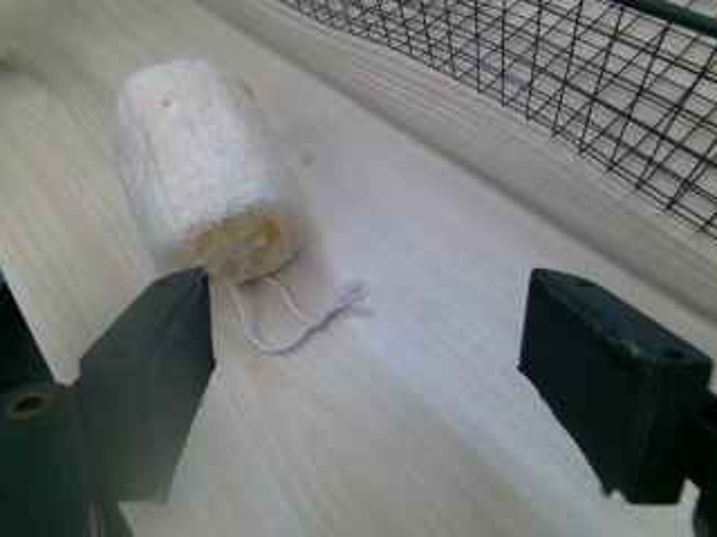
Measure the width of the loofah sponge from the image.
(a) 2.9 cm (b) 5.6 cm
(b) 5.6 cm
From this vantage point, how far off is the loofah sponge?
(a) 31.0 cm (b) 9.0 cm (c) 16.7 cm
(c) 16.7 cm
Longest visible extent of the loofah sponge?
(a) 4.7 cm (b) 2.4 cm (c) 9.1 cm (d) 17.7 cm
(c) 9.1 cm
